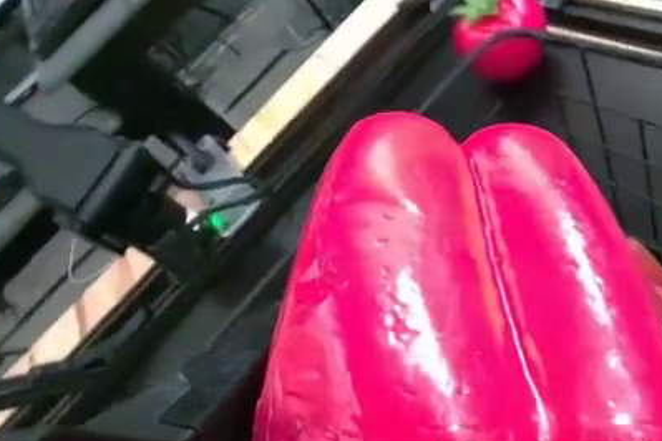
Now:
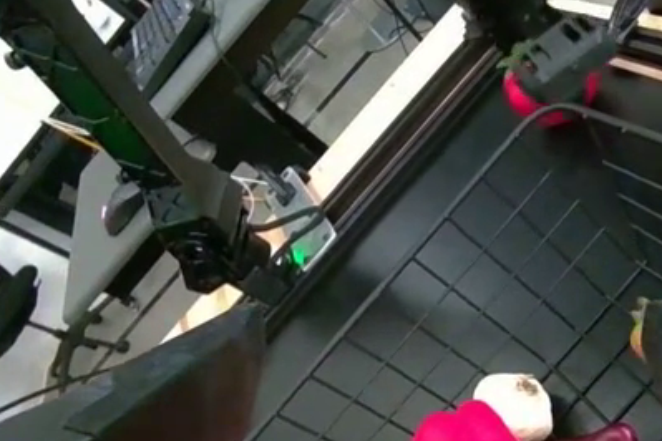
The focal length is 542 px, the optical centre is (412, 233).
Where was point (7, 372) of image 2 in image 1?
out of view
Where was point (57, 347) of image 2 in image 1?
out of view
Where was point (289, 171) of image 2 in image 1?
[207, 140]
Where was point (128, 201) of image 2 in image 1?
[13, 173]
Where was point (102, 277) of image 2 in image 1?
out of view
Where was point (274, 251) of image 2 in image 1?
[190, 217]
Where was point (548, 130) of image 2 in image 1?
[487, 92]
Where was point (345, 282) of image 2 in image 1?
[272, 249]
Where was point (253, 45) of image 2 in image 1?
[169, 7]
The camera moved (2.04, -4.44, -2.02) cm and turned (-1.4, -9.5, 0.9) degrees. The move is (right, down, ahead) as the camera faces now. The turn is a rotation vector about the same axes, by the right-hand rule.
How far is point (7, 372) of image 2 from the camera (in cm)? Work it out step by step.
Same point in image 1: out of view, so can't triangulate
Depth ~ 287.4 cm
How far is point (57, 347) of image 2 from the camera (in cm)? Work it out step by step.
Same point in image 1: out of view, so can't triangulate
Depth ~ 306.2 cm
